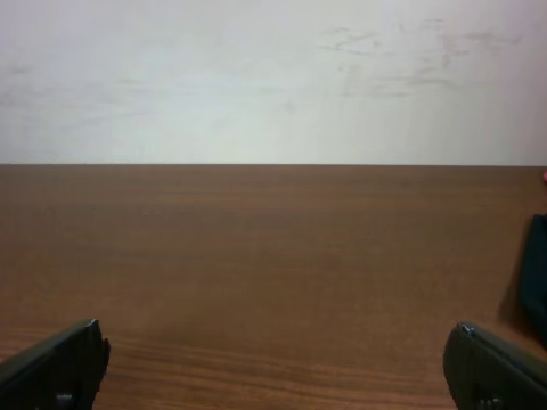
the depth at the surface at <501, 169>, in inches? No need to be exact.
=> Roughly 23 in from the viewpoint.
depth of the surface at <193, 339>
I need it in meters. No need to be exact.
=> Close to 0.32 m.
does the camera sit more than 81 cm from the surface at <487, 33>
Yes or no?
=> no
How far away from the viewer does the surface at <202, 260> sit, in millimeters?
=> It's about 417 mm away.
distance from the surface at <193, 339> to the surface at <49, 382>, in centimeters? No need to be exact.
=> roughly 26 cm
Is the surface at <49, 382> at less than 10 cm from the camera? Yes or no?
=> yes
